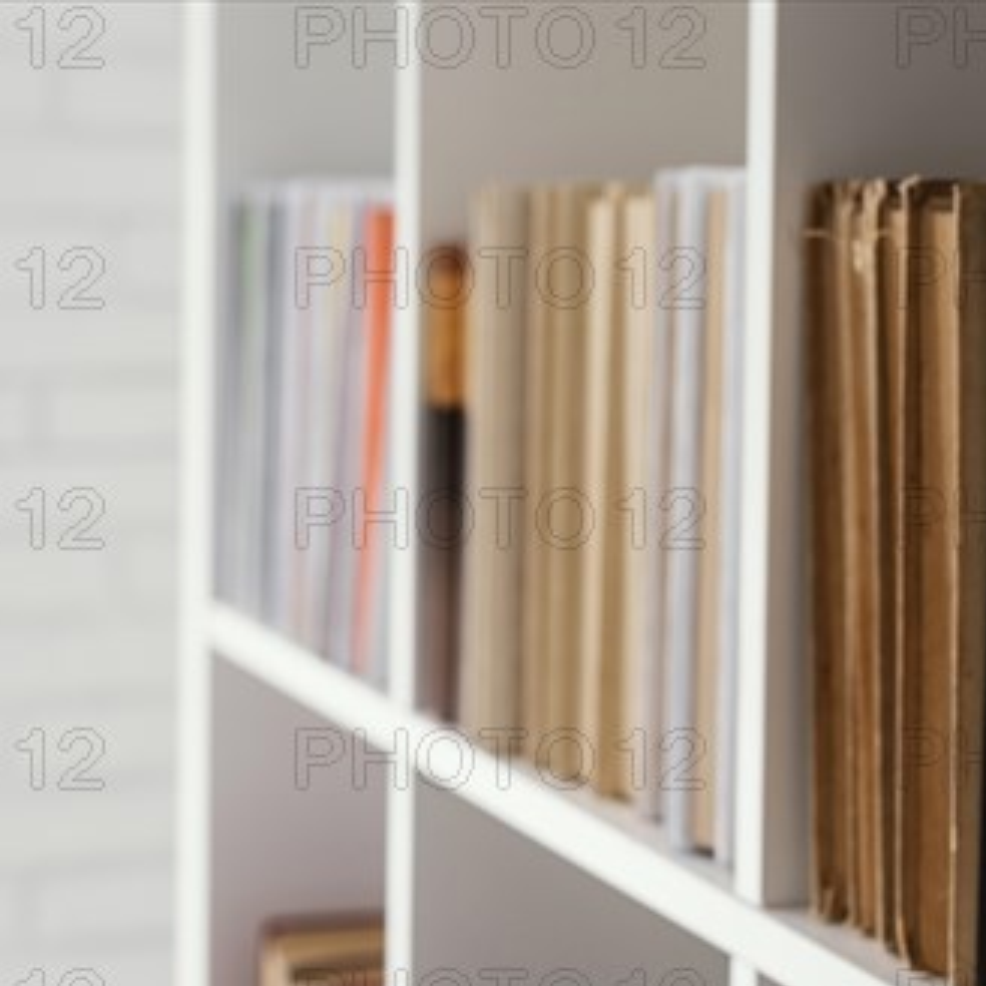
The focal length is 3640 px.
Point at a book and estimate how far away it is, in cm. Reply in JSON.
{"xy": [951, 569], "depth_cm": 101.2}
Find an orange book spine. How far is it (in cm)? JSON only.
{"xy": [371, 413], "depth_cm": 146.8}
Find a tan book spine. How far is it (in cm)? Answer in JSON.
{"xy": [975, 551], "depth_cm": 100.7}
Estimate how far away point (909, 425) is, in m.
1.021
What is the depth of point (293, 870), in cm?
168.1
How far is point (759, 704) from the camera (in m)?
1.076
